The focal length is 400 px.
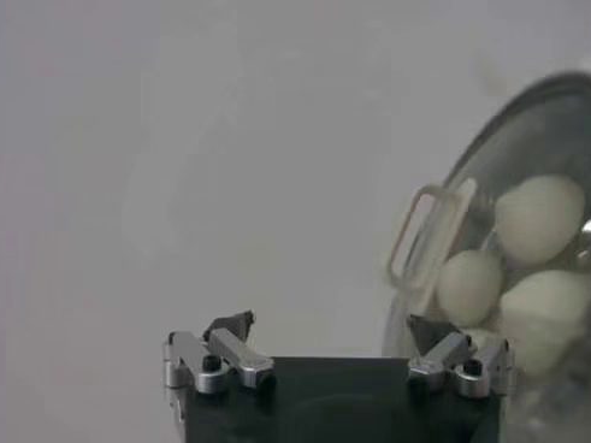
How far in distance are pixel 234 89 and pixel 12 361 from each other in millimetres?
556

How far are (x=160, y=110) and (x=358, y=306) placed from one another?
1.490ft

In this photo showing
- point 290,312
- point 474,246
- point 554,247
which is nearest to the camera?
point 554,247

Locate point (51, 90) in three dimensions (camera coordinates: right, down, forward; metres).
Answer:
(-0.395, -0.211, 0.658)

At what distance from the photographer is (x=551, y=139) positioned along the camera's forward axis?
1.054 ft

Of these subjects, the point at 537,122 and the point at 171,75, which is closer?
the point at 537,122

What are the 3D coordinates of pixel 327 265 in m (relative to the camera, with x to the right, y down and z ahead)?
(0.054, 0.071, 0.645)

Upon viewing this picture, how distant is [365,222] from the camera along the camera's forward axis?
65.0 cm

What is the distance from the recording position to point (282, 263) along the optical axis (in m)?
0.65

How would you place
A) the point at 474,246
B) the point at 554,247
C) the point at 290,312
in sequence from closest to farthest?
the point at 554,247
the point at 474,246
the point at 290,312

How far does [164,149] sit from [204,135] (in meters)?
0.07

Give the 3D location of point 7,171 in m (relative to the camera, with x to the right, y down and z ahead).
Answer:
(-0.460, -0.080, 0.653)

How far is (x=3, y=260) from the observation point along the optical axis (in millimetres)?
647

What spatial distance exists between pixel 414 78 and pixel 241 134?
0.30 metres

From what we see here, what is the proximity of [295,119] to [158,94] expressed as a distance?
0.23 metres

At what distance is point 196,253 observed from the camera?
2.136 feet

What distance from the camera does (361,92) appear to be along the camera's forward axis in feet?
2.14

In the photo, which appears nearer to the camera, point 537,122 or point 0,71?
point 537,122

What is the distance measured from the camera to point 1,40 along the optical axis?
0.66m

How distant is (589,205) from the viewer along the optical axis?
0.961 ft

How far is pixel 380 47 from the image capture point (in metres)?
0.66

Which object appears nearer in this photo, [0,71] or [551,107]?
[551,107]

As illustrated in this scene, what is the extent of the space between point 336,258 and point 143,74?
43.6 cm
